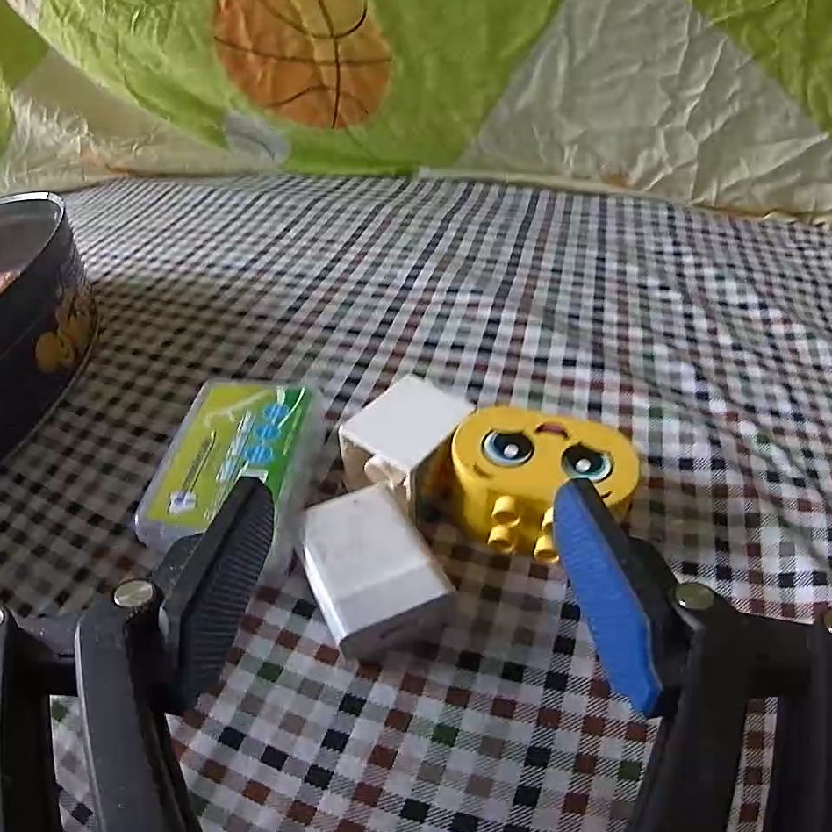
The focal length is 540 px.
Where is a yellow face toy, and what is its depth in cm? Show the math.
Position in the image: (514, 456)
Endpoints: (527, 554), (554, 415)
Span in pixels = sqrt((554 - 527)^2 + (554 - 415)^2) = 142 px
Actual span ≈ 4.8 cm
Depth = focal length * actual span / span in pixels = 540 * 4.8 / 142 = 18.3 cm
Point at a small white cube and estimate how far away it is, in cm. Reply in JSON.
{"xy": [377, 584], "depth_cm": 14.2}
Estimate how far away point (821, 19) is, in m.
0.271
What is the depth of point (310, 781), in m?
0.109
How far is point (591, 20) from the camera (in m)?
0.332
